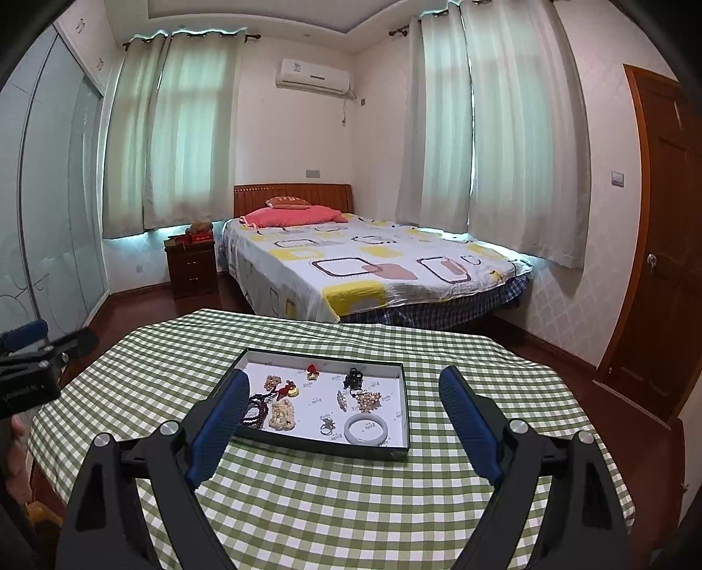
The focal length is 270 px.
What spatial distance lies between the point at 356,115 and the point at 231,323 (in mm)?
2972

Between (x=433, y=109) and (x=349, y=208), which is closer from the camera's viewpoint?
(x=433, y=109)

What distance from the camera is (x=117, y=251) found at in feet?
6.17

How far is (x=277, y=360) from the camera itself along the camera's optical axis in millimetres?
540

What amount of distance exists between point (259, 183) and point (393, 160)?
4.481 feet

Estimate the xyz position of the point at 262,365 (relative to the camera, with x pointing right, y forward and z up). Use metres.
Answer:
(-0.167, 0.539, -0.136)

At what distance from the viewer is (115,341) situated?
1381 mm

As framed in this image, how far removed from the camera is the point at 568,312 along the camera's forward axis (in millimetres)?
1220

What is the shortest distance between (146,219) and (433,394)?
8.380 feet

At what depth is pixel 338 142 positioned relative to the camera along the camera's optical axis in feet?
8.98

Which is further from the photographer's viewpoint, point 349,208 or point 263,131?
point 349,208

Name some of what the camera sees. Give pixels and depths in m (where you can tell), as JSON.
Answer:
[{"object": "red charm", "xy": [312, 371], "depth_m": 0.520}, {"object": "wooden door", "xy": [658, 246]}, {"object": "pale jade bangle", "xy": [367, 430]}, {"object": "shallow dark-rimmed tray", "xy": [397, 452], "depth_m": 0.325}, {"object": "dark pendant", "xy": [353, 378], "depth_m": 0.500}, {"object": "silver ring", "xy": [326, 425]}]

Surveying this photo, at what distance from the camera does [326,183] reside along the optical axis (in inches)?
112.64

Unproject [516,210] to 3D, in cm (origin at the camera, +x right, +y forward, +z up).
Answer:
(108.5, 135.0, 56.6)

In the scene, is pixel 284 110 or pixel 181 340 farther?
pixel 284 110

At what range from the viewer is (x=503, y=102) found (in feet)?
3.79

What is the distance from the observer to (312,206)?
242.9 centimetres

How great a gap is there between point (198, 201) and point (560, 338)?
309.8 cm
